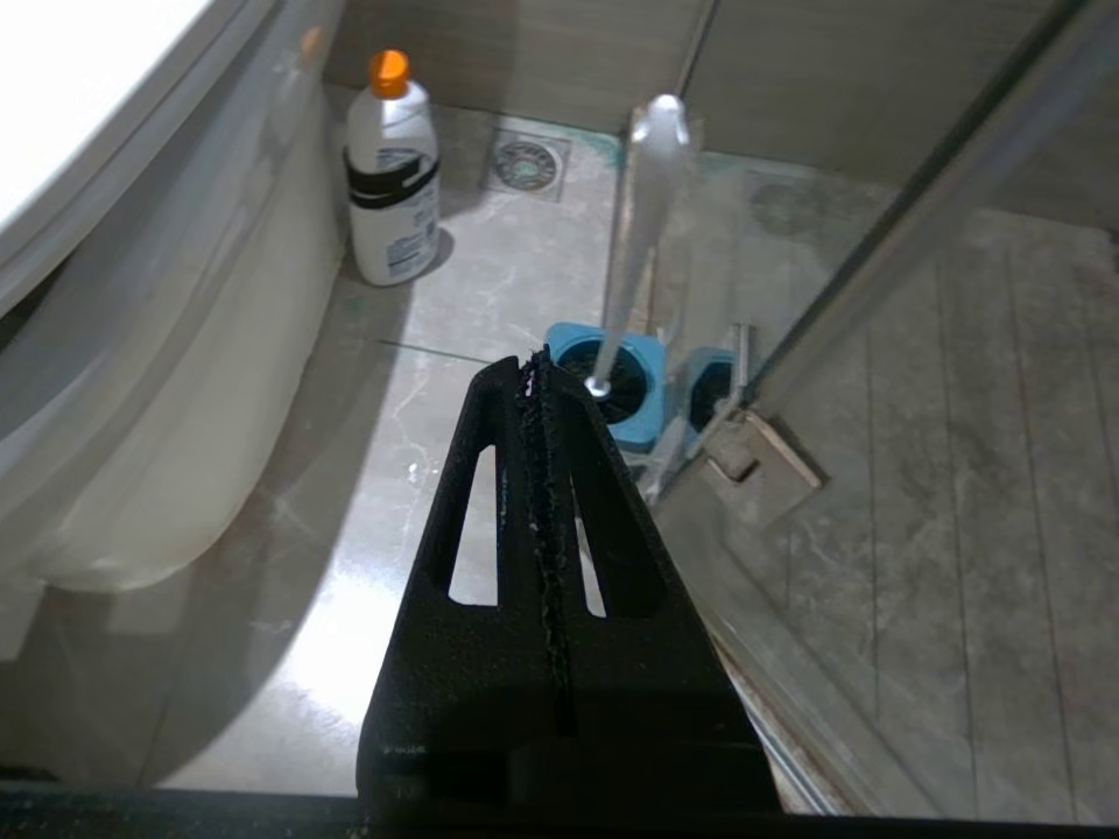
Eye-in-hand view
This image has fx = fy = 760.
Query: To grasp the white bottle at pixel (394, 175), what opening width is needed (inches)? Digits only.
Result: 3.4
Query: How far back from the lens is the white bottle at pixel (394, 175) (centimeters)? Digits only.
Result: 66.1
